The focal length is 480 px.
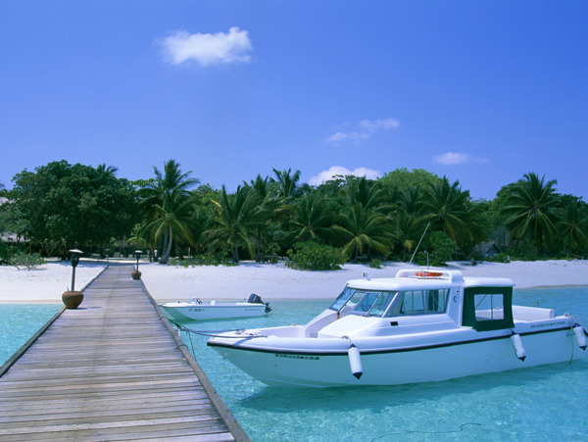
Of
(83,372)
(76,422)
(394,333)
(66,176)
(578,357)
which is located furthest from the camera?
(66,176)

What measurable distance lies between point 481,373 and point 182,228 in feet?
90.4

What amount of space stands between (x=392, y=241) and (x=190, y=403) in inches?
1301

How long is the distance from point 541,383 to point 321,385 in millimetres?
4989

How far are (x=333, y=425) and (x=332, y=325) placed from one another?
232cm

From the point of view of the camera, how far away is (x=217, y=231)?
111 ft

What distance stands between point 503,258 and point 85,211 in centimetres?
3286

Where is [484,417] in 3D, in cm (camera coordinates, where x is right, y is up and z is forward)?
(325, -335, 817)

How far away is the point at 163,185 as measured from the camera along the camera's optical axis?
1459 inches

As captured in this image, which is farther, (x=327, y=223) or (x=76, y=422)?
(x=327, y=223)

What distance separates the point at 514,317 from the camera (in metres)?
12.5

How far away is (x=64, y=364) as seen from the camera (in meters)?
7.17

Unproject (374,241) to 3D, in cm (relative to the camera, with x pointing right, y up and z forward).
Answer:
(594, -151, 3519)

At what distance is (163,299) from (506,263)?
29.5 m

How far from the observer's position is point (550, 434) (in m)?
7.58

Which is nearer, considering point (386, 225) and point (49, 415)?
point (49, 415)

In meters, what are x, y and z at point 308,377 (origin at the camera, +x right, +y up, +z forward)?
(0.25, -2.72, 8.30)

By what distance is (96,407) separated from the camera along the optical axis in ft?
17.5

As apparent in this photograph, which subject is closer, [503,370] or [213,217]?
[503,370]

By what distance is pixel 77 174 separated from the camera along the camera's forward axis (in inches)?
1403

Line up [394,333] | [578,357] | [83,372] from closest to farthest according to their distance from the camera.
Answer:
[83,372]
[394,333]
[578,357]

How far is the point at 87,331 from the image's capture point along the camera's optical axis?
380 inches

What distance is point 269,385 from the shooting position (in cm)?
885
